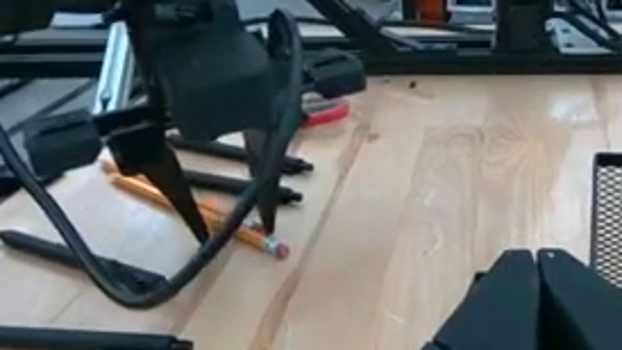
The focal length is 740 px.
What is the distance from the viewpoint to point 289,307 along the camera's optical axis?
0.39 m

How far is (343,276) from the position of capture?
1.345 ft

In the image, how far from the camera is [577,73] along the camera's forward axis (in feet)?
2.18

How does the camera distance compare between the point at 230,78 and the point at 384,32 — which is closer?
the point at 230,78

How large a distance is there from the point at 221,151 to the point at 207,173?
0.04 m

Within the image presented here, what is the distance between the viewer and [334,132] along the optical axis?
59.6 cm

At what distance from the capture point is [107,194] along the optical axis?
1.763 feet

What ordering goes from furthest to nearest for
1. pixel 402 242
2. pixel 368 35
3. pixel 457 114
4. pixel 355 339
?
pixel 368 35 → pixel 457 114 → pixel 402 242 → pixel 355 339

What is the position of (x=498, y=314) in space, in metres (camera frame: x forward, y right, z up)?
(0.078, 0.021, -0.015)

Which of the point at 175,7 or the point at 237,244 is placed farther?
the point at 237,244

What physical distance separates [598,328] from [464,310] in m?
0.01

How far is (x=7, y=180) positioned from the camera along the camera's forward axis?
56.6 cm

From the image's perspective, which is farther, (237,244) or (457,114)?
(457,114)

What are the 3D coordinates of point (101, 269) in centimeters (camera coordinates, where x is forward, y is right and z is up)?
(42.2, -10.9, -5.0)

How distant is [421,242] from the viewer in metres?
0.43

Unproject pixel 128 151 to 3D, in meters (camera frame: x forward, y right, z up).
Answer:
(0.405, -0.092, 0.013)

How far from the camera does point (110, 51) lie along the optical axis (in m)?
0.71

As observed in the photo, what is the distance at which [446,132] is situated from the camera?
1.881 ft

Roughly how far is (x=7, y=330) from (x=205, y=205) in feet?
0.48

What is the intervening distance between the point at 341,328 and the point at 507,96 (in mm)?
341

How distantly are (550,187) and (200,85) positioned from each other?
243 millimetres

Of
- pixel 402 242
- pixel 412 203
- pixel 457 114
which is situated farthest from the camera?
pixel 457 114

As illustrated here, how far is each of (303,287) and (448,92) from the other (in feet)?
1.02
